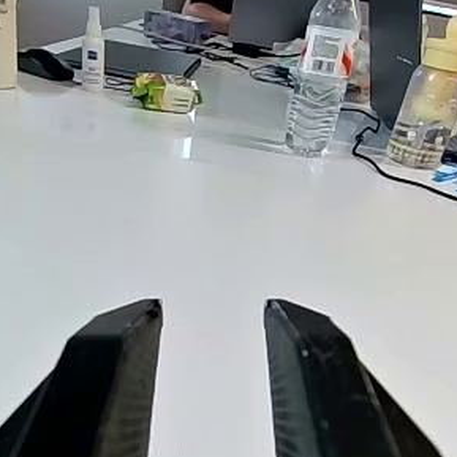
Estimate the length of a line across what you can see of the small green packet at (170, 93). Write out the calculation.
Real size ≈ 9.7 cm
Edge pixels: (133, 89), (201, 98)
Apparent size = sqrt((201 - 133)^2 + (98 - 89)^2) = 69 px
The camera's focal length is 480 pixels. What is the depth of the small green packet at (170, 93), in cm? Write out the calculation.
Distance = focal length * real size / apparent size = 480 * 9.7 / 69 = 67.5 cm
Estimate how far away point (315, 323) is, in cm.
8.1
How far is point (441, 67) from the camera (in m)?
0.612
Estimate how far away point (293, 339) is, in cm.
7.7
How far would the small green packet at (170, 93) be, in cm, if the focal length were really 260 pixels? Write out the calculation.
Distance = focal length * real size / apparent size = 260 * 9.7 / 69 = 36.6 cm
